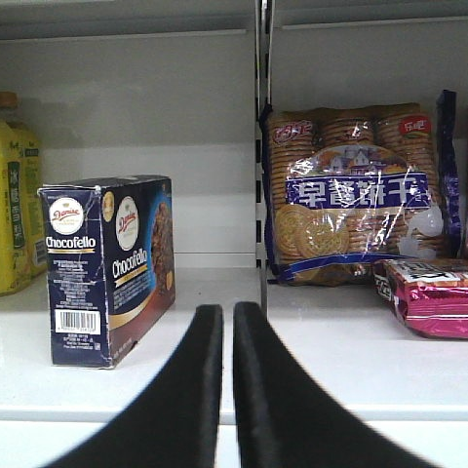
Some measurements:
**Question:** Determine whether the biscuit bag at column 354, row 200 is narrower than 0.08 m. Return a boolean.
**Answer:** False

**Question:** what is distance of the biscuit bag at column 354, row 200 to the camera
In m, please.
**Answer:** 0.48 m.

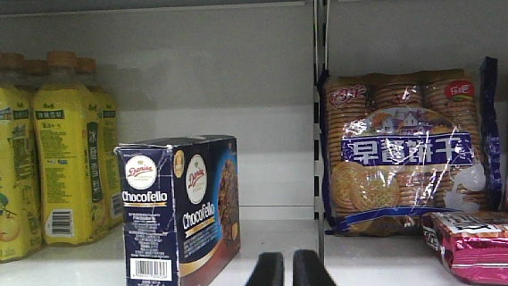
**Question:** what is distance of the biscuit bag at column 403, row 156 to the camera
In m, please.
**Answer:** 0.48 m.

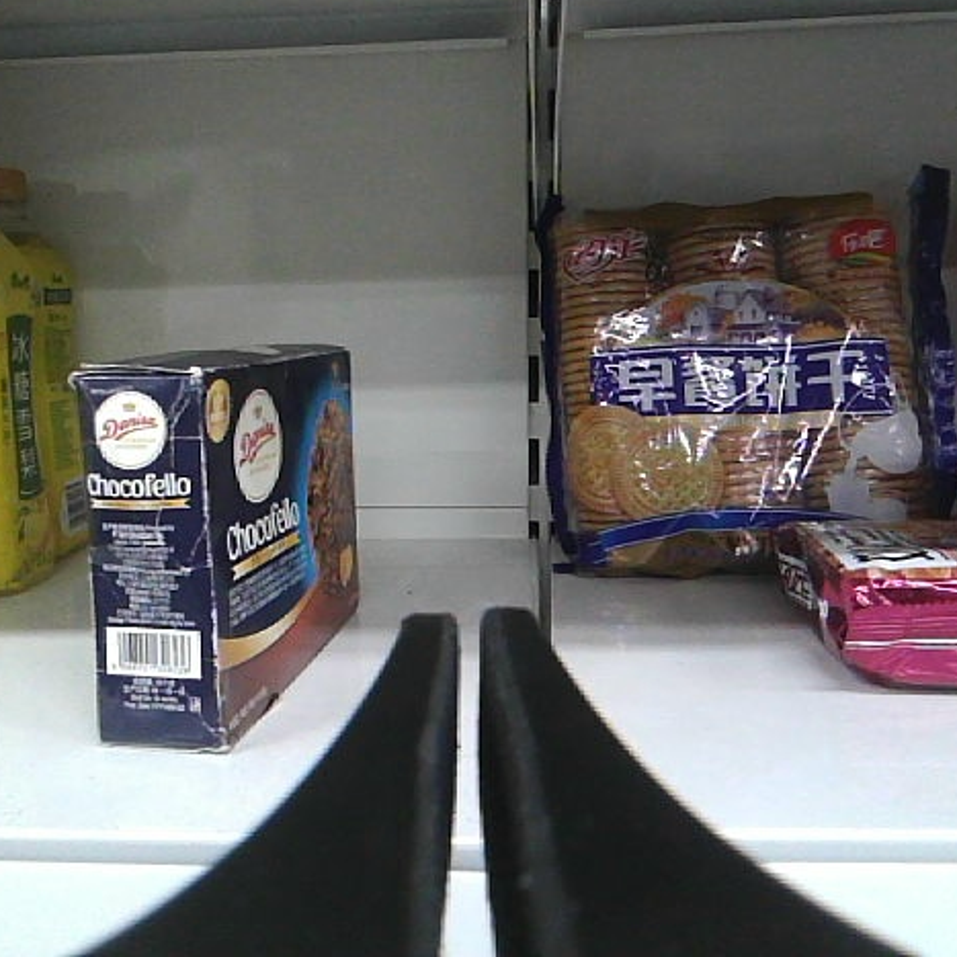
**Question:** what is distance of the biscuit bag at column 734, row 392 to the camera
In m, please.
**Answer:** 0.48 m.

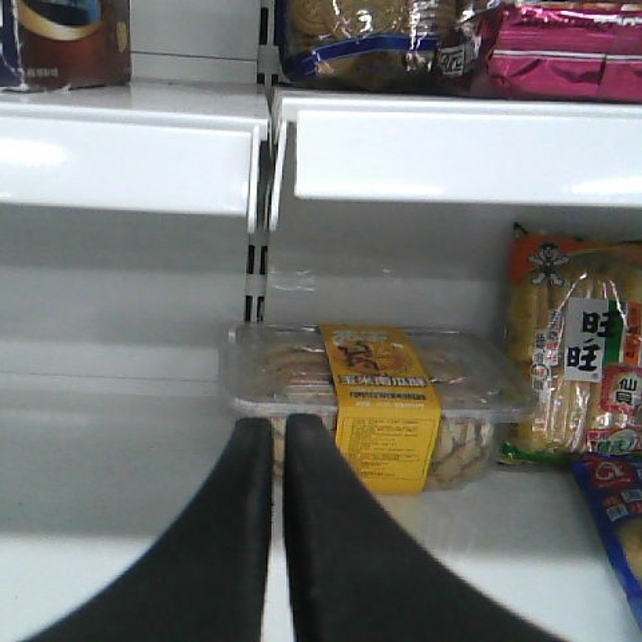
**Question:** what is distance of the biscuit bag at column 574, row 328 to the camera
In m, please.
**Answer:** 0.55 m.

